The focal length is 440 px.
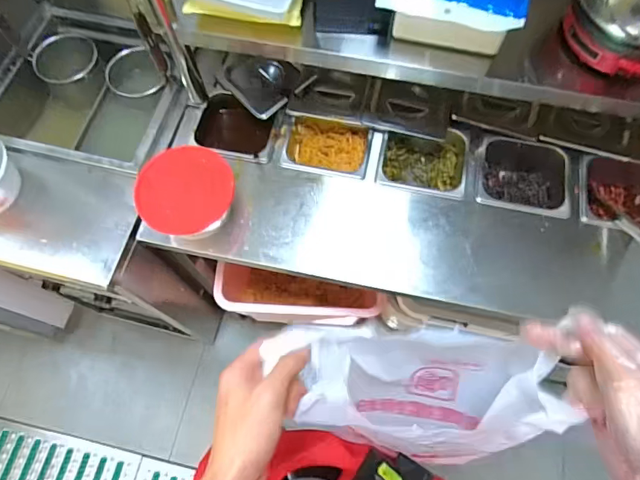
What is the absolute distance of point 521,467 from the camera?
1306mm

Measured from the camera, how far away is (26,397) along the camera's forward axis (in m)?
1.429

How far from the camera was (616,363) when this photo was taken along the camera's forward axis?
354 mm

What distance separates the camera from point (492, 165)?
914 millimetres

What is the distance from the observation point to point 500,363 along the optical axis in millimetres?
539

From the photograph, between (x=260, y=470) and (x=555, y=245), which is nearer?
(x=260, y=470)

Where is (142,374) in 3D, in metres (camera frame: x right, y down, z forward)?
(-0.573, 0.435, 1.430)

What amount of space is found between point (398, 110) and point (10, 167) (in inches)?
29.75

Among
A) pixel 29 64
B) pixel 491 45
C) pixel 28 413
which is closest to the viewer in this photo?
pixel 491 45

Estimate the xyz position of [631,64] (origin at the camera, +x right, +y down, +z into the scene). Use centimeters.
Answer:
(46.2, -26.0, 65.8)

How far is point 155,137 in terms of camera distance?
87.9 centimetres

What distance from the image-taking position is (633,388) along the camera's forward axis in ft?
1.113

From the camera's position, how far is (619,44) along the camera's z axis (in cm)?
64.4

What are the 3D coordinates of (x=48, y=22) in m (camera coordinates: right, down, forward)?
(-0.616, -0.496, 1.008)

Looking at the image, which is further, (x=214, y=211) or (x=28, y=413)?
(x=28, y=413)

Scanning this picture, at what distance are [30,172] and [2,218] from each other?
4.06 inches

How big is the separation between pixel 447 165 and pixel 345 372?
1.869 feet

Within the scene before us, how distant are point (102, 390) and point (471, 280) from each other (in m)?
1.226

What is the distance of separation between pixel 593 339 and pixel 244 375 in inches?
12.04

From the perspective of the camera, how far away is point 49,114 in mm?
1015

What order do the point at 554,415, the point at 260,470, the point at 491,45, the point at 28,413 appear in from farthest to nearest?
the point at 28,413, the point at 491,45, the point at 554,415, the point at 260,470

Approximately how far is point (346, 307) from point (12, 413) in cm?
111.8
